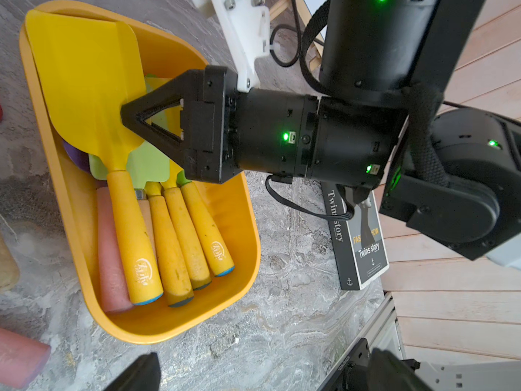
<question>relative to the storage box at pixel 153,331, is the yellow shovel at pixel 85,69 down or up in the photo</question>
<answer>Up</answer>
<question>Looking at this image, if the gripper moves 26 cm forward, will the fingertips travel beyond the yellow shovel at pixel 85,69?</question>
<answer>Yes</answer>
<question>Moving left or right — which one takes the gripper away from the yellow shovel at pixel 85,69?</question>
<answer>Right</answer>
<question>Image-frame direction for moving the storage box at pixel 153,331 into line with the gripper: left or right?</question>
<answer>Right</answer>
